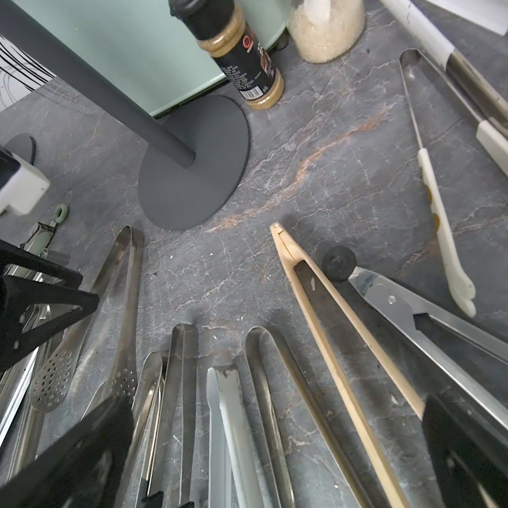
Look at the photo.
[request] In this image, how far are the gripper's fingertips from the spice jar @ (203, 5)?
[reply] The fingertips are 8.6 inches from the spice jar @ (203, 5).
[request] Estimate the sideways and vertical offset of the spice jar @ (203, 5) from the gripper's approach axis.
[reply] The sideways and vertical offset from the gripper's axis to the spice jar @ (203, 5) is 1.9 inches left and 5.0 inches up.
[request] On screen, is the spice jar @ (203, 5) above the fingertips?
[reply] Yes.
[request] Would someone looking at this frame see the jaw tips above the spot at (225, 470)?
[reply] Yes.
